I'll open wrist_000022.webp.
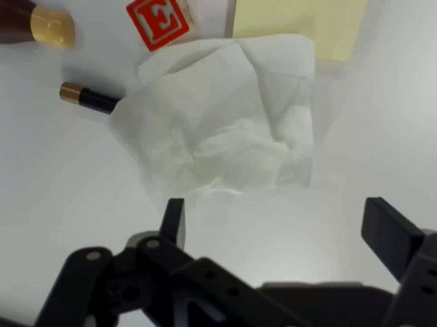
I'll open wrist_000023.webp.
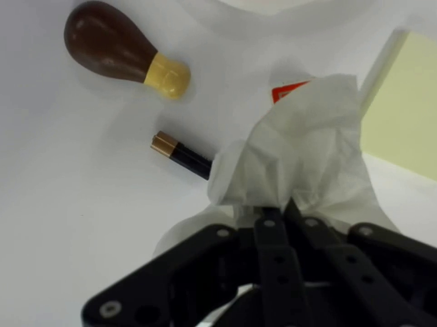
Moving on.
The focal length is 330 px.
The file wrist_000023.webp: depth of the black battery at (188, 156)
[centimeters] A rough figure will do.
23
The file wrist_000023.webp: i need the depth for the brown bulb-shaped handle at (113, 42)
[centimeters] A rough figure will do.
21
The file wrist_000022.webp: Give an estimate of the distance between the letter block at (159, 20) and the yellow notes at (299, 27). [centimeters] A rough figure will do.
9
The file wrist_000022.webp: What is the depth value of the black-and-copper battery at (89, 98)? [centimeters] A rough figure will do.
25
